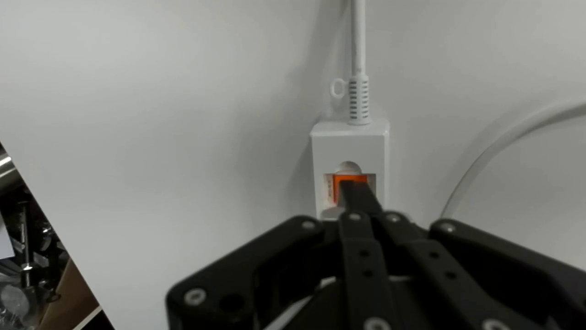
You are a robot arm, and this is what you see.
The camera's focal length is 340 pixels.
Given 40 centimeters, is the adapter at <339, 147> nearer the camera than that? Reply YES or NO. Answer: YES.
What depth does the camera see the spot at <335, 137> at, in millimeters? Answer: Its depth is about 200 millimeters.
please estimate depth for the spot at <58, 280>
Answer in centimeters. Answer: 76.3 centimeters from the camera.
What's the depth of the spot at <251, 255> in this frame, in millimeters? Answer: 102 millimeters.
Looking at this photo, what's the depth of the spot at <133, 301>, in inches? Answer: Approximately 13.7 inches.
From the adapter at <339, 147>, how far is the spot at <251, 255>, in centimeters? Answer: The distance is about 11.4 centimeters.
